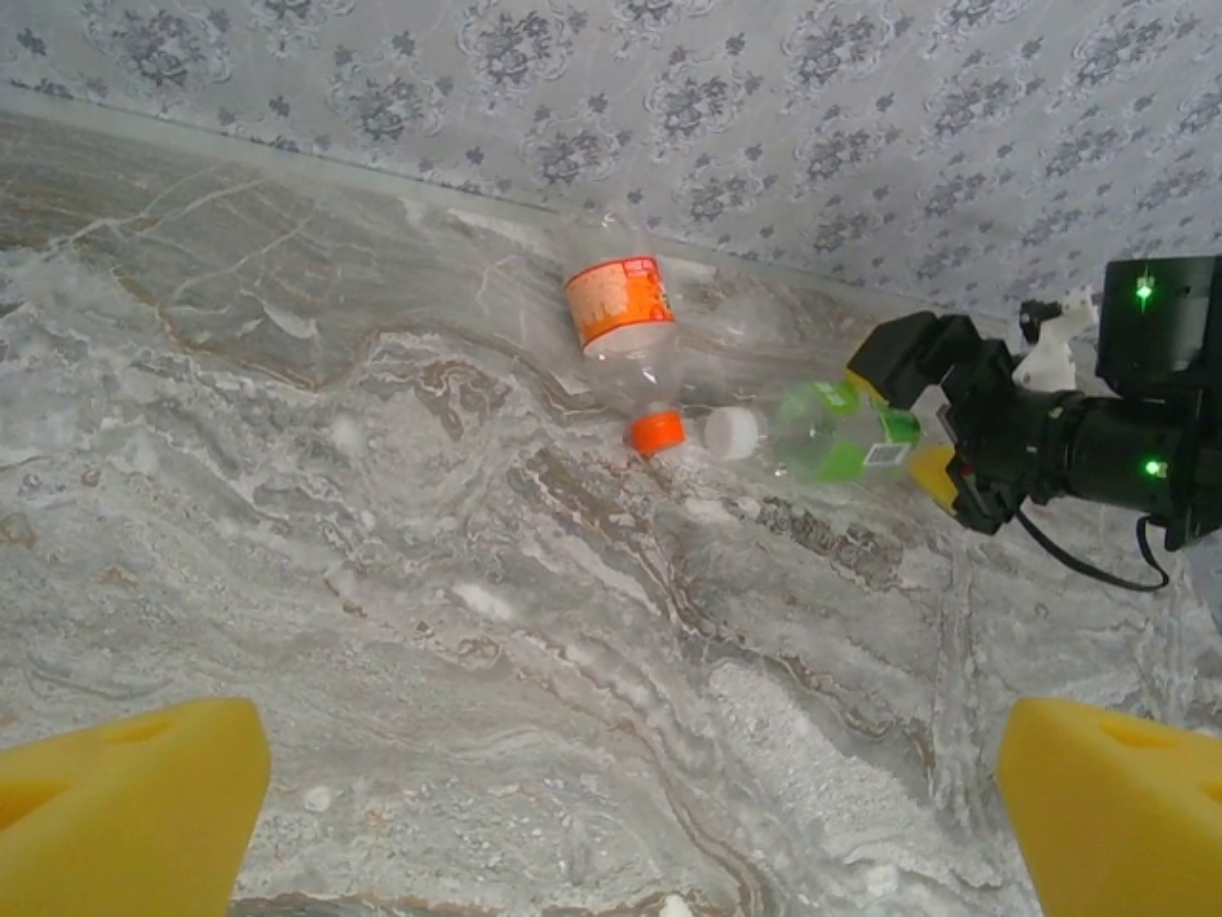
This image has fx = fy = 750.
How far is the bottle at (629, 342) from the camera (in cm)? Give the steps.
True size: about 14.4 cm
Edge pixels: (597, 220), (658, 451)
Size in pixels = sqrt((658 - 597)^2 + (451 - 220)^2) = 239 px
Distance = focal length * true size / size in pixels = 750 * 14.4 / 239 = 45.2 cm
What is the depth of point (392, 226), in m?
0.450
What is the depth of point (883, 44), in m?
0.439
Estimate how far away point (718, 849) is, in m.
0.384
